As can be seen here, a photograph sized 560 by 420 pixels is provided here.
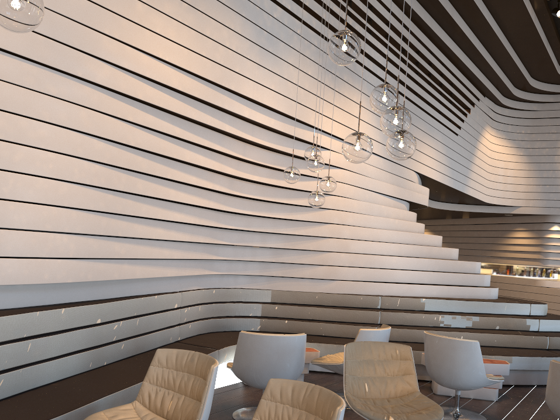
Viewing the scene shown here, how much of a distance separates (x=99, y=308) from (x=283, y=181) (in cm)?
279

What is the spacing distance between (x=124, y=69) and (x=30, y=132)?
97cm

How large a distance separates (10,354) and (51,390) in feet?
1.34

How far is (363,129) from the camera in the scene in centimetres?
716

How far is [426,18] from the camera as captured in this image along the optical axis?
28.5 feet

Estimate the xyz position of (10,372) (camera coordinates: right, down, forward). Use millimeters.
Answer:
(-1693, 1021, 3147)

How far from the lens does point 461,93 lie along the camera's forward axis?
1094 cm

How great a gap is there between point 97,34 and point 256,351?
2589 millimetres

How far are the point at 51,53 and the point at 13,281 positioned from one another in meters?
1.51

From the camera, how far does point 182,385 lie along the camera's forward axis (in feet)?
9.90

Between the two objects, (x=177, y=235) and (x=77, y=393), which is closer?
(x=77, y=393)

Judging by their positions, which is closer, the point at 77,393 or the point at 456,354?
the point at 77,393

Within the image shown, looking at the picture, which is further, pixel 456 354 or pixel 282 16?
pixel 282 16

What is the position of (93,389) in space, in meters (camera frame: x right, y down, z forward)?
(-1.29, 1.24, 3.45)

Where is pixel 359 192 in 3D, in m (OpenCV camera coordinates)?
(1.08, -0.23, 7.10)

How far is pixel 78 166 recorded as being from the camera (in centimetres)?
371

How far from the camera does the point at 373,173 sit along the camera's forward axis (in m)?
7.47

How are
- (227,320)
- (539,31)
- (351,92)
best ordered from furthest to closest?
(539,31) → (351,92) → (227,320)

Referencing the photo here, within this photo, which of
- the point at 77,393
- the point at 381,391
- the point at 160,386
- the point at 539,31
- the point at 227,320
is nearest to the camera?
the point at 160,386

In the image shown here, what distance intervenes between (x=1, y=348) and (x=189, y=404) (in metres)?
1.22

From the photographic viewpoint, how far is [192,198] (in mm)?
5014

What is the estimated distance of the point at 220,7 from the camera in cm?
483

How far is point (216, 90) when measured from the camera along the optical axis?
15.9ft
